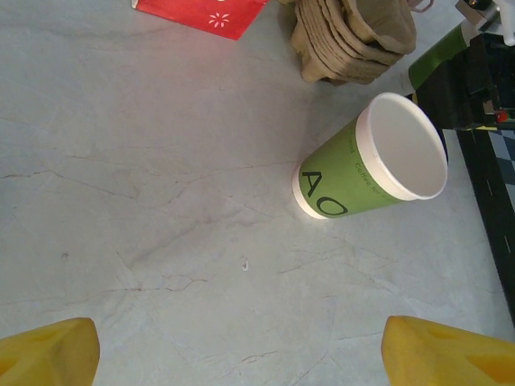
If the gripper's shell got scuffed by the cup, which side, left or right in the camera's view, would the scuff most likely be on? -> right
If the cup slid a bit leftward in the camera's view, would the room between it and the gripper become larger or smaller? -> smaller
